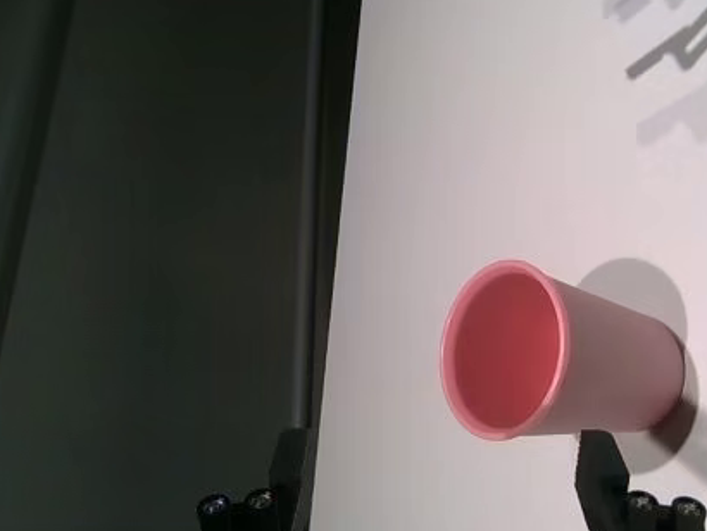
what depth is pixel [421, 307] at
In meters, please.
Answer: Approximately 0.436 meters.
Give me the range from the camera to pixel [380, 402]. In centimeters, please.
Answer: Approximately 45.3 centimeters.
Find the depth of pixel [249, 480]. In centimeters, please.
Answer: Approximately 94.4 centimeters.
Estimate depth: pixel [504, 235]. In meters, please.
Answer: Approximately 0.382 meters.
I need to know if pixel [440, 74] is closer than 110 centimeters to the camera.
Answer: Yep.
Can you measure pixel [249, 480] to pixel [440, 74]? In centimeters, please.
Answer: Approximately 66.9 centimeters.
